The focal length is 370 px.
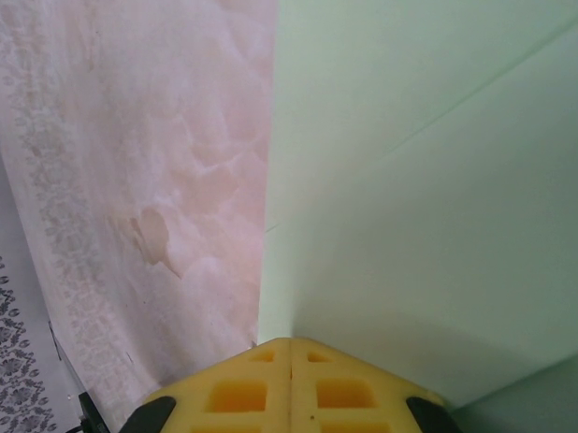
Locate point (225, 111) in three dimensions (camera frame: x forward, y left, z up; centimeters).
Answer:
(9.0, 1.5, 2.6)

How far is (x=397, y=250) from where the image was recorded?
6.4cm

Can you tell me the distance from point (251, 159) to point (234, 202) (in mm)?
15

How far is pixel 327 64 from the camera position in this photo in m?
0.065

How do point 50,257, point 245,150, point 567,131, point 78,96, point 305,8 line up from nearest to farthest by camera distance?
point 567,131 < point 305,8 < point 245,150 < point 78,96 < point 50,257

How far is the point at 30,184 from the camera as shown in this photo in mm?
364

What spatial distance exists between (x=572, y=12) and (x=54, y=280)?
479mm

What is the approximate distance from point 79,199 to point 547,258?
24.1 cm

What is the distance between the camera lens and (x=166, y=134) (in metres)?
0.117

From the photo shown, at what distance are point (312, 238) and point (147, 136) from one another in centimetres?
8.0

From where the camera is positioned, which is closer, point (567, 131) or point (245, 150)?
point (567, 131)

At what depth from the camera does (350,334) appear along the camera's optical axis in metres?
0.077

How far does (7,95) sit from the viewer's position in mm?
330

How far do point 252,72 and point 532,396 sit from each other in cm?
7.7

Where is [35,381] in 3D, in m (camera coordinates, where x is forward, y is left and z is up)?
(0.600, 0.417, -0.271)

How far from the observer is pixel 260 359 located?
79 millimetres

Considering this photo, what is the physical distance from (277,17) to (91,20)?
0.107 metres

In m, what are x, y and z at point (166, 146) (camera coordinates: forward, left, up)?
(0.119, 0.039, 0.023)

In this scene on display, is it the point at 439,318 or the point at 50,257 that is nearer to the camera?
the point at 439,318

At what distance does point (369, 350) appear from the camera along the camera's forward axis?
2.92 inches

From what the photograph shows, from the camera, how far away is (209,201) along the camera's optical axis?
10.7cm

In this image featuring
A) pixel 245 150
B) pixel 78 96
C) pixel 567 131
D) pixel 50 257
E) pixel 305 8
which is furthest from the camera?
pixel 50 257

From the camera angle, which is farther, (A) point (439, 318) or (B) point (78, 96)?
(B) point (78, 96)
